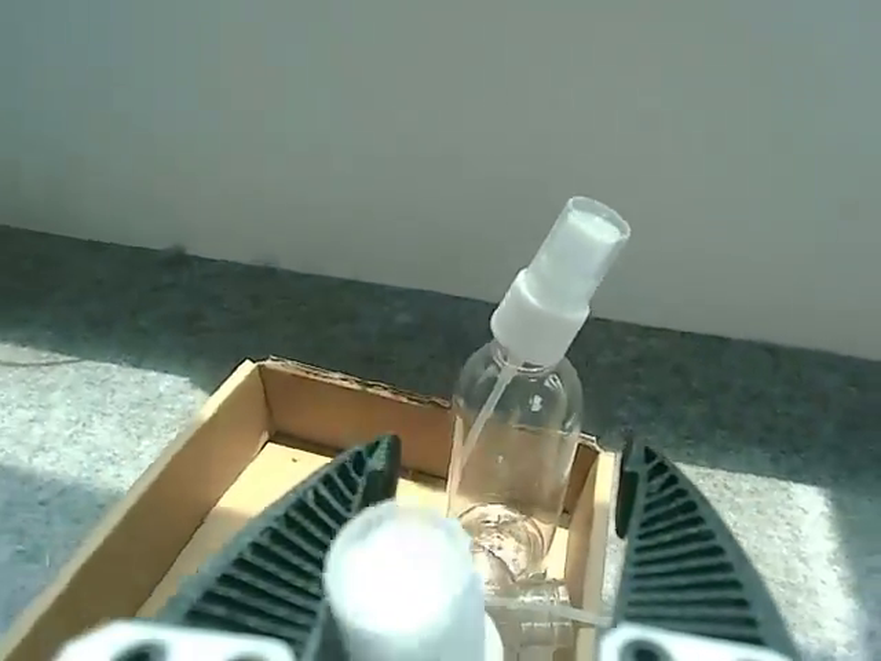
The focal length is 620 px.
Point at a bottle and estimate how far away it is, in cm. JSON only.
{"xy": [518, 389], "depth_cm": 18.2}
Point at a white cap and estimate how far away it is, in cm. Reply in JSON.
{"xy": [543, 310], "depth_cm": 16.3}
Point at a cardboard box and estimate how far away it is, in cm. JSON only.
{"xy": [270, 426], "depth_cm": 27.9}
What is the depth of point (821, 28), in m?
0.26
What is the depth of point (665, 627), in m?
0.08
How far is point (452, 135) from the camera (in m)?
0.32
